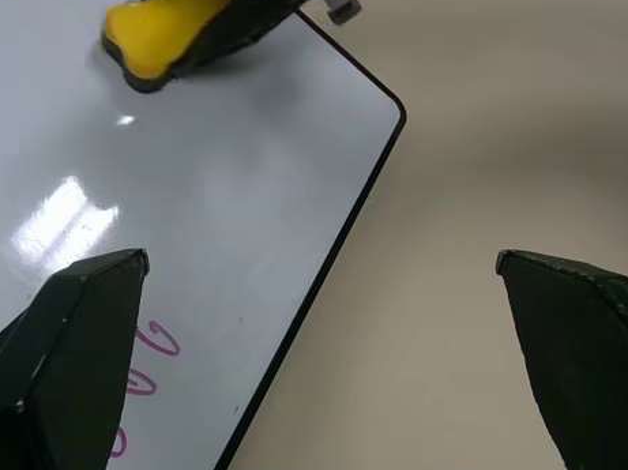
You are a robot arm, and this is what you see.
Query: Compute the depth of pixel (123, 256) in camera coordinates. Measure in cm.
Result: ~9.1 cm
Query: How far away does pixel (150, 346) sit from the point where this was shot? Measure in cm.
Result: ~19.8 cm
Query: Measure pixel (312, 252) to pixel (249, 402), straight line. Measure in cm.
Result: ~7.6 cm
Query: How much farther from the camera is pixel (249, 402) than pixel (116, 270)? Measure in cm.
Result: ~12.8 cm
